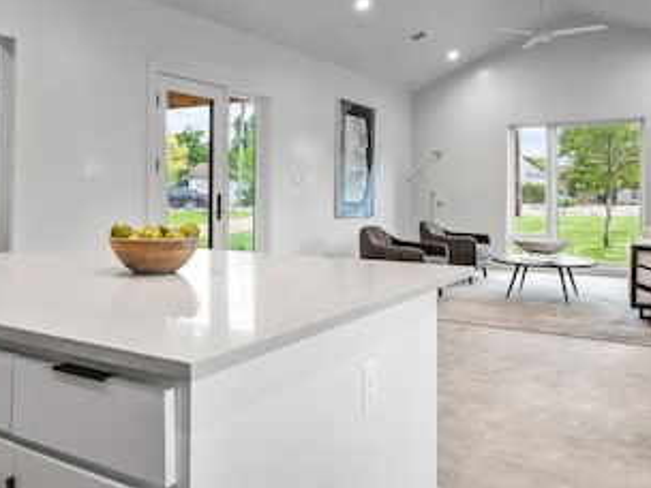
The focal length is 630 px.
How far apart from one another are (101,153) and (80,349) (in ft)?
11.9

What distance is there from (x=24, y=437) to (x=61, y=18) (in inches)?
142

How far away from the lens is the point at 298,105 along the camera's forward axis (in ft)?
22.0

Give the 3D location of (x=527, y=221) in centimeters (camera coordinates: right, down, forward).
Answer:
(282, -34, 881)

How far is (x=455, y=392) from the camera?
11.6 ft

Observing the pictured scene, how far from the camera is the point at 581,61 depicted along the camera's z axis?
26.7 ft

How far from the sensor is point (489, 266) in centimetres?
879

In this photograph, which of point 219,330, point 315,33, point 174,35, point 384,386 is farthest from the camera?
point 315,33

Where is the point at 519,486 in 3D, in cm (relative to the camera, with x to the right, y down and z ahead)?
(73, 91, 247)

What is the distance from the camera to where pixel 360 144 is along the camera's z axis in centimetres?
799

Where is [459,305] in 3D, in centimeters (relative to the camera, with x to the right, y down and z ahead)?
(128, 56, 613)

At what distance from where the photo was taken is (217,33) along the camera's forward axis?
5427 mm

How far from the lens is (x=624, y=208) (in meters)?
8.25

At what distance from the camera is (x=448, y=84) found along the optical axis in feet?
29.6

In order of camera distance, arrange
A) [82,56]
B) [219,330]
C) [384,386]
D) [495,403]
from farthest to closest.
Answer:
[82,56] > [495,403] > [384,386] > [219,330]

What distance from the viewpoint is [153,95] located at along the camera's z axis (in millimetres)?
4803

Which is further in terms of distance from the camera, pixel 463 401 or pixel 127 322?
pixel 463 401

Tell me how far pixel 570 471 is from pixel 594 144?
21.9ft

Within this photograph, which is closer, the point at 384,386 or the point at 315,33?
the point at 384,386

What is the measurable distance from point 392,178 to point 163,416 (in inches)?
319

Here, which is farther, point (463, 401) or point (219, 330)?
point (463, 401)

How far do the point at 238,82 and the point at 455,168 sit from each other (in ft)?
14.0

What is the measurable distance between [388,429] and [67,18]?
366 centimetres
